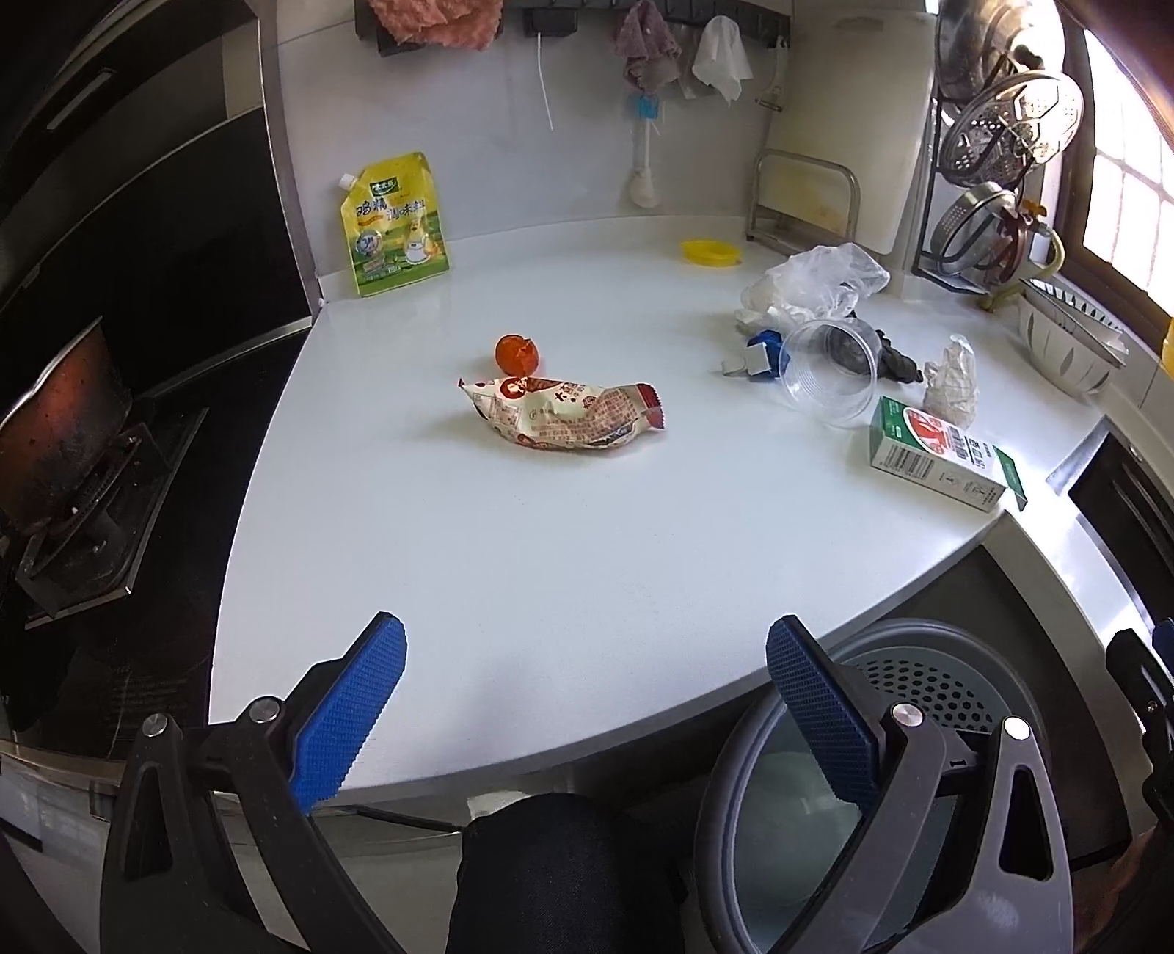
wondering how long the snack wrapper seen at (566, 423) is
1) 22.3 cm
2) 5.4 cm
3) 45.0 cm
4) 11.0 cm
4) 11.0 cm
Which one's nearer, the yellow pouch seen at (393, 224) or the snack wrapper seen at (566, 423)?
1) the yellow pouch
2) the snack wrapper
2) the snack wrapper
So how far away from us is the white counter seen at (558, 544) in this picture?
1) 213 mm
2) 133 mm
1) 213 mm
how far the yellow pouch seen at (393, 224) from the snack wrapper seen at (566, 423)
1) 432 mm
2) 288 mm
1) 432 mm
